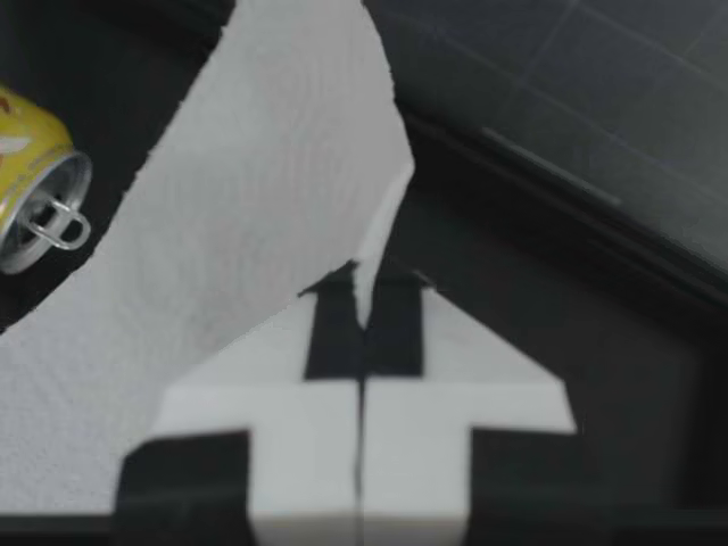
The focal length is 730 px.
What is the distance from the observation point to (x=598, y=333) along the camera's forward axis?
374 mm

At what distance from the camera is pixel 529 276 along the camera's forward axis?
37.9cm

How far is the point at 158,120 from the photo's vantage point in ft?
1.17

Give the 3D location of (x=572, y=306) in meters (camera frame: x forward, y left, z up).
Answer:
(0.378, -0.111, -0.012)

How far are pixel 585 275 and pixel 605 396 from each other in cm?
7.0

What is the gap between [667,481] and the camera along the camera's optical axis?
0.35m

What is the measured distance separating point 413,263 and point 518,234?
0.233ft

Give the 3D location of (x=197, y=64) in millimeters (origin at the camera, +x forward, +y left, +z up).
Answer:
(385, 87, 117)

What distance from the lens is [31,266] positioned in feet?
0.98

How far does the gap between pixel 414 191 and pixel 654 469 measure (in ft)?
0.60

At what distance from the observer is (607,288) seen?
393 mm

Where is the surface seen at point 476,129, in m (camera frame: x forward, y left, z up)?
(0.427, -0.068, 0.091)

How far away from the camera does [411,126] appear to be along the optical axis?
0.41 m

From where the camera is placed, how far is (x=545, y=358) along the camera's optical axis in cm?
35.3

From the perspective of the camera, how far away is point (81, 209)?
0.32 metres
